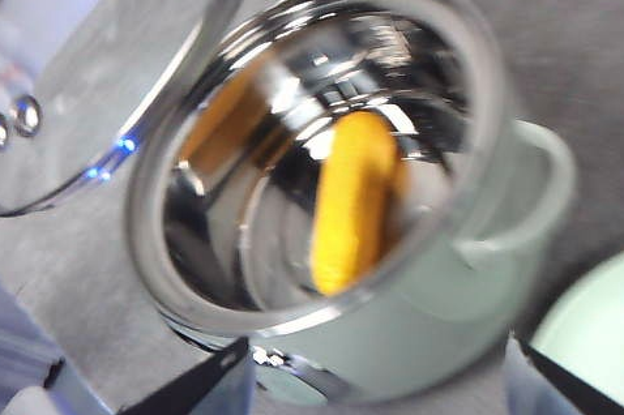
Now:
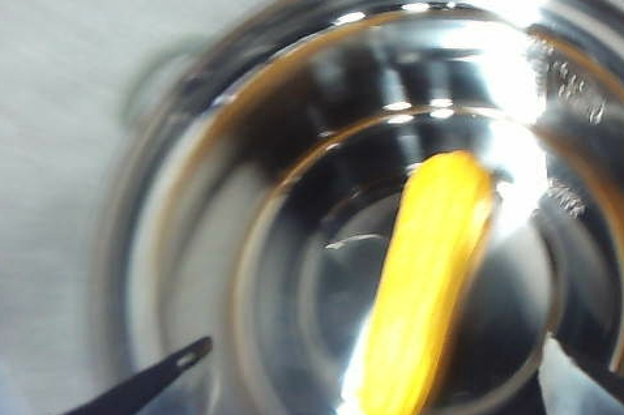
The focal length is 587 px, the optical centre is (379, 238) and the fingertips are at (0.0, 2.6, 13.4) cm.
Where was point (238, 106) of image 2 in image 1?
[217, 110]
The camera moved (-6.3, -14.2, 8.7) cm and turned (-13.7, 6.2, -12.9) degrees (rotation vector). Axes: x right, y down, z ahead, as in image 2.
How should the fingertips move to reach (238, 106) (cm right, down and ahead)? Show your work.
In image 1: (217, 110)
Lens distortion: small
Corrected for the turn = (217, 110) rotated by (13.7, -6.2, 12.9) degrees = (182, -102)
Shift in y = -102 - 106 = -208 px
Pixels from centre = -102 - 238 = -340 px
Depth = (focal length * move down - pixels from centre * move ahead) / shift = (587 * (-14.2) - (-340) * 8.7) / (-208) = (-8335.4 - (-2958)) / (-208) = -5377.4 / (-208) = 25.9 cm
Right of the camera = (x - centre x) * depth / focal length = (238 - 379) * 25.9 / 587 = -6.2 cm
Down from the camera = (y - centre y) * depth / focal length = (106 - 238) * 25.9 / 587 = -5.8 cm
From the fingertips = (right, down, depth) - fingertips = (-6.2, -5.8, 25.9) - (0.0, 2.6, 13.4) = (-6.2, -8.4, 12.5) cm
Would closing now pinch that exact spot? no
